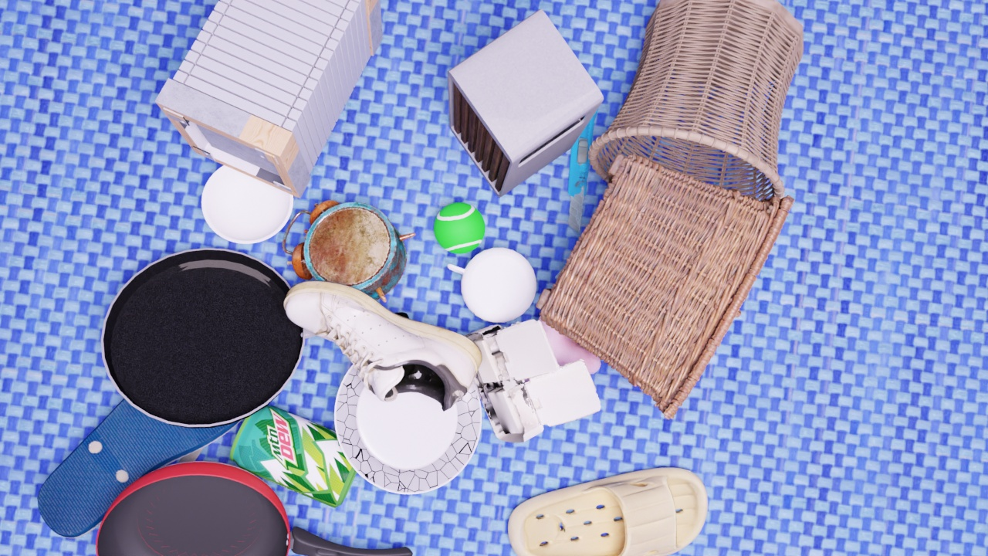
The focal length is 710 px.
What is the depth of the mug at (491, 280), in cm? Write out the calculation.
Edge pixels: (463, 299), (533, 271)
Actual size parallel to the image plane ≈ 9.6 cm
Apparent size = √((533 - 463)² + (299 - 271)²) = 75 px
Depth = focal length · actual size / apparent size = 710 · 9.6 / 75 = 90.9 cm
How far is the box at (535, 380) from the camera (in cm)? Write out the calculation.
Edge pixels: (494, 325), (536, 435)
Actual size parallel to the image plane ≈ 14.1 cm
Apparent size = √((536 - 494)² + (435 - 325)²) = 118 px
Depth = focal length · actual size / apparent size = 710 · 14.1 / 118 = 84.8 cm
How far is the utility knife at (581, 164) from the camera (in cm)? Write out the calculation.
Edge pixels: (596, 109), (579, 233)
Actual size parallel to the image plane ≈ 16.5 cm
Apparent size = √((596 - 579)² + (233 - 109)²) = 125 px
Depth = focal length · actual size / apparent size = 710 · 16.5 / 125 = 93.7 cm
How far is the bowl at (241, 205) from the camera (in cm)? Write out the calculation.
Edge pixels: (202, 191), (285, 226)
Actual size parallel to the image plane ≈ 11.4 cm
Apparent size = √((285 - 202)² + (226 - 191)²) = 90 px
Depth = focal length · actual size / apparent size = 710 · 11.4 / 90 = 89.9 cm
